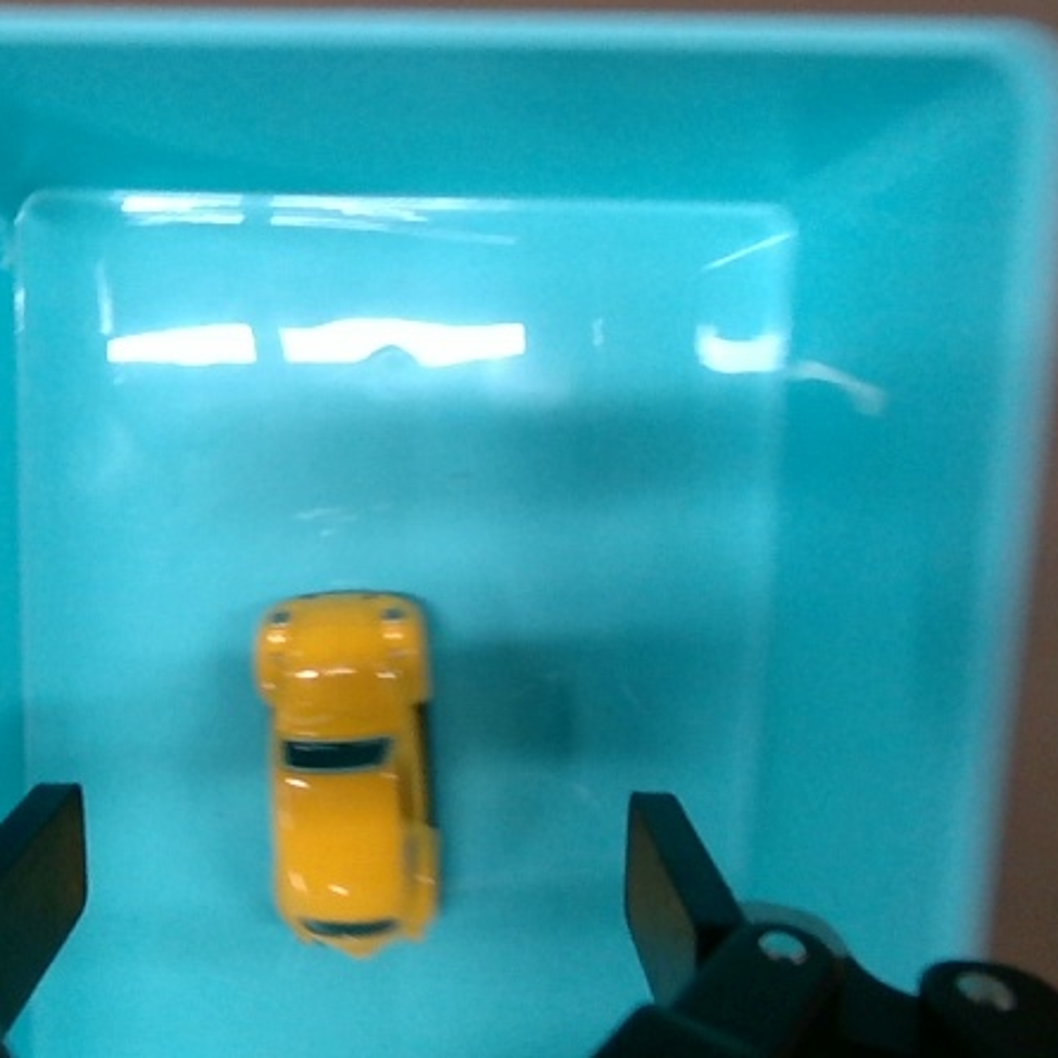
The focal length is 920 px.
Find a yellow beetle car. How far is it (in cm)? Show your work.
Position in the image: (348, 771)
Opposite edges: (335, 595), (367, 955)
Size in pixels = √((367 - 335)² + (955 - 595)²) = 361 px
Real size ≈ 10.2 cm
Depth = focal length · real size / size in pixels = 920 · 10.2 / 361 = 26.0 cm
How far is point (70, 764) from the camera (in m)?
0.289
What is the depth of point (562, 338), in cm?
26.2
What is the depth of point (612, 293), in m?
0.259
